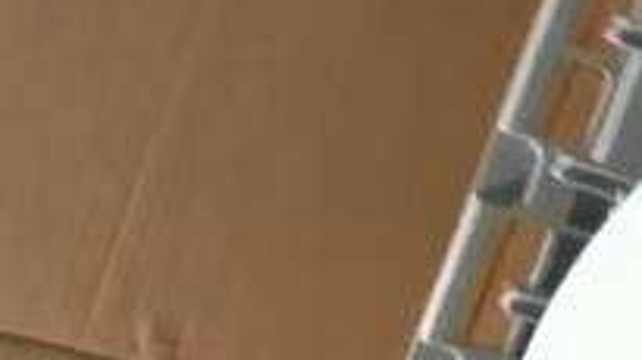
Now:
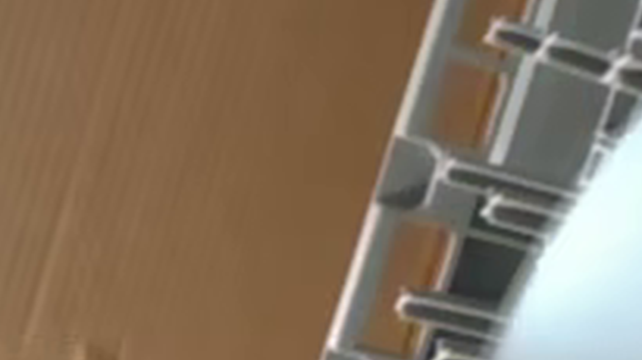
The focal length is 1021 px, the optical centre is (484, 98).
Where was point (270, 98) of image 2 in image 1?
[348, 83]
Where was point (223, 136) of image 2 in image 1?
[299, 119]
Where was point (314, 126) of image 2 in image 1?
[389, 113]
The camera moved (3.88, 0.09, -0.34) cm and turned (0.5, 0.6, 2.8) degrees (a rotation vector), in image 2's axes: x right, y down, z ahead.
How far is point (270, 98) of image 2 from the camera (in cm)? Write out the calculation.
Same point in image 1: (348, 83)
Lens distortion: small
Without the rotation = (348, 83) rotated by (-0.5, -0.6, -2.8) degrees = (337, 99)
Shift in x = 337 - 270 = 67 px
Pixels from centre = 337 - 484 = -147 px
Depth = (focal length * move right - pixels from centre * move ahead) / shift = (1021 * 3.88 - (-147) * (-0.34)) / 67 = (3961.48 - 49.98) / 67 = 3911.5 / 67 = 58.4 cm
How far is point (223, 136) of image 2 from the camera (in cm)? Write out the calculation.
Same point in image 1: (299, 119)
Lens distortion: small
Without the rotation = (299, 119) rotated by (-0.5, -0.6, -2.8) degrees = (289, 137)
Shift in x = 289 - 223 = 66 px
Pixels from centre = 289 - 484 = -195 px
Depth = (focal length * move right - pixels from centre * move ahead) / shift = (1021 * 3.88 - (-195) * (-0.34)) / 66 = (3961.48 - 66.3) / 66 = 3895.18 / 66 = 59.0 cm
